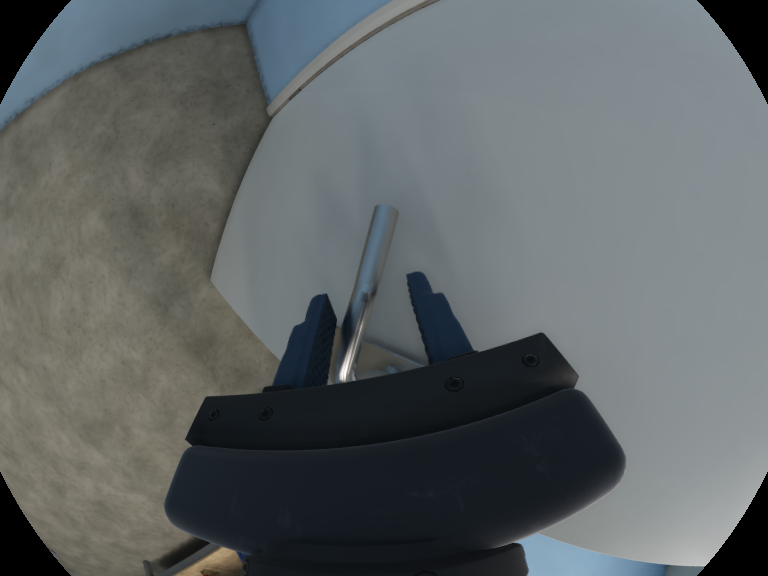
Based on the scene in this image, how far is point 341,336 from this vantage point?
146mm

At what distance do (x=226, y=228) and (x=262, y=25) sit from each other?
0.959 meters

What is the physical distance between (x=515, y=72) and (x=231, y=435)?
325 mm

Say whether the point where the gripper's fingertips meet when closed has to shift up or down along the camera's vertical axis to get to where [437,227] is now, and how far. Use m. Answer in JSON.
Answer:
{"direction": "up", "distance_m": 0.054}

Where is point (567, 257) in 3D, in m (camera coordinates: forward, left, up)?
(0.126, -0.110, 0.018)

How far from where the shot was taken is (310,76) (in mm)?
646

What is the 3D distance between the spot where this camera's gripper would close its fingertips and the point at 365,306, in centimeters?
1.0

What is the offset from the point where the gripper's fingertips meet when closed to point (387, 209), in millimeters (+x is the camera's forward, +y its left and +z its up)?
(2, -11, 55)

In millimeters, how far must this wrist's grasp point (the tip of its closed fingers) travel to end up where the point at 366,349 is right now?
77

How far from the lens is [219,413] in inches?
2.38

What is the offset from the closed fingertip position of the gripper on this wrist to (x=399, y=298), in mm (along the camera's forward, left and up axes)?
(56, -21, -3)

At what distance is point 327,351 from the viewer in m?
0.123

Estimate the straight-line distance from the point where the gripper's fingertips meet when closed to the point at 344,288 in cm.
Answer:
11.1

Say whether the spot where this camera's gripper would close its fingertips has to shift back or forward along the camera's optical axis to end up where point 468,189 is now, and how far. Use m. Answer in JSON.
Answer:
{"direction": "forward", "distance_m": 0.032}

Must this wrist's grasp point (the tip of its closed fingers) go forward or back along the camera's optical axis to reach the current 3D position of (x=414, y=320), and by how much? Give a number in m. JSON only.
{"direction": "forward", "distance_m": 0.041}

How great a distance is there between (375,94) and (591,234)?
370mm

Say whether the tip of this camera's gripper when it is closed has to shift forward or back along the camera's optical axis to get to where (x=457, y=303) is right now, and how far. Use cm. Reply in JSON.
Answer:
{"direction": "forward", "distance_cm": 2.0}

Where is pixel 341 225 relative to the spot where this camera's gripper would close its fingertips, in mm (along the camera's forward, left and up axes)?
(136, 41, 78)

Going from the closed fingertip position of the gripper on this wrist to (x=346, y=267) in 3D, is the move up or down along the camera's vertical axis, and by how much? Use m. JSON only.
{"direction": "up", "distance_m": 0.027}

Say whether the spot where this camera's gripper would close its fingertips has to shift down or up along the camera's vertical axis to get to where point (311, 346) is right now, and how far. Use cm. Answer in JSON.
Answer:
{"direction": "down", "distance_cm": 1.9}
